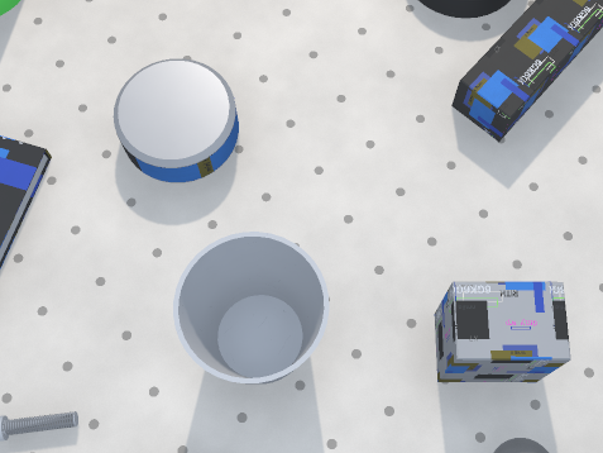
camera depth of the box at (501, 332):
18.6 in
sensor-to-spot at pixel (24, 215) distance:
23.1 in
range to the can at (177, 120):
22.6 in
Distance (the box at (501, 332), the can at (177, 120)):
10.2 in
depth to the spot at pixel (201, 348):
19.6 in
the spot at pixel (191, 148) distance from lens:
22.3 in
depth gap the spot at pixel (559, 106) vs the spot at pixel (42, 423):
3.3 in
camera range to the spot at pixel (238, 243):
19.5 in
